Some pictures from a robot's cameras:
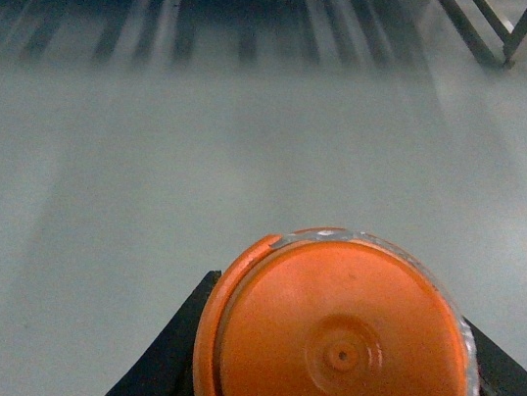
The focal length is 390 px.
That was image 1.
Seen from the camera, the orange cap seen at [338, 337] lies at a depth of 0.062 m.
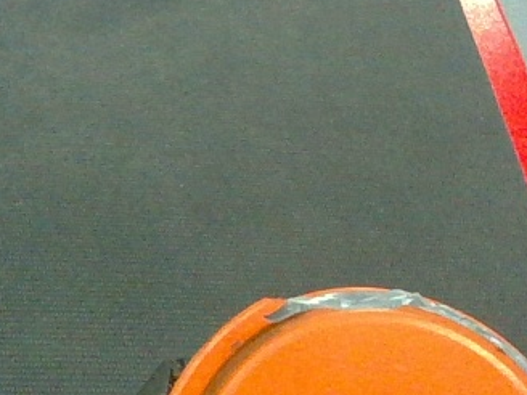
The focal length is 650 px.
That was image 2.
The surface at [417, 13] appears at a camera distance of 0.427 m.
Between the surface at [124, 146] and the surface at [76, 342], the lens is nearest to the surface at [76, 342].
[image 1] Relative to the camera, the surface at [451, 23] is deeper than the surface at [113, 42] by 0.176 m.
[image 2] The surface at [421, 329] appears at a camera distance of 0.066 m.
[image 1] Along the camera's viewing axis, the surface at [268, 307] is 0.064 m out.
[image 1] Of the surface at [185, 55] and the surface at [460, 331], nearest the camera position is the surface at [460, 331].
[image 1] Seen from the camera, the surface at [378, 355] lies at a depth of 0.062 m.
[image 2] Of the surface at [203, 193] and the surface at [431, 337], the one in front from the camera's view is the surface at [431, 337].
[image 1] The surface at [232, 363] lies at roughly 0.063 m from the camera.
